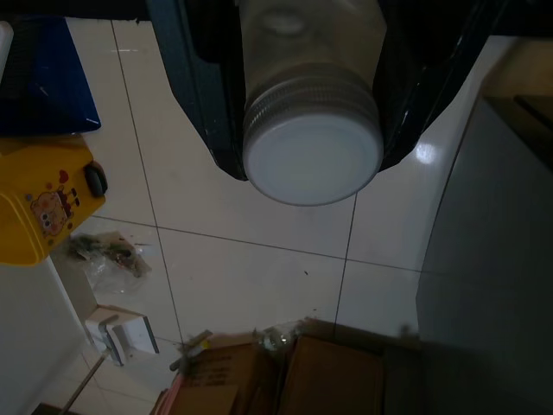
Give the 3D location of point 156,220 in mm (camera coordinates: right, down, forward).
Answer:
(-378, 24, 1074)

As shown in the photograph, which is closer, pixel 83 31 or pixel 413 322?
pixel 83 31

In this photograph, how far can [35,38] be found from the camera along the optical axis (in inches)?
32.29

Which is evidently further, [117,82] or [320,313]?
[320,313]

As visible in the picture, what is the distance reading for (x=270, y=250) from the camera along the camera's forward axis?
1.025 metres

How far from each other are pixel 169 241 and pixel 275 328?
0.480m

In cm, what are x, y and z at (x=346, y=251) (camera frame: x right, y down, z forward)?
(19.5, 10.9, 95.9)

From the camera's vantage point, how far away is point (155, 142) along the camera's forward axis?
0.921 m

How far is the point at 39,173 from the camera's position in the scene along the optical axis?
2.792 feet

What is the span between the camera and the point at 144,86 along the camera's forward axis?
846mm

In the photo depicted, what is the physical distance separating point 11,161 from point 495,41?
114.1 centimetres

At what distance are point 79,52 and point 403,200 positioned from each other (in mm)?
884

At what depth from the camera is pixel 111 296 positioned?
4.478 ft

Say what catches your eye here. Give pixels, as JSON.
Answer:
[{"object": "white-capped bottle", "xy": [313, 130]}]

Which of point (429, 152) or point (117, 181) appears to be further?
point (117, 181)

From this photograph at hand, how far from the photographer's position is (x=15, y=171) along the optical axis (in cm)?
84.0

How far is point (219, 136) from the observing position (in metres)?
0.072

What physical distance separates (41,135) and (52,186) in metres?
0.147
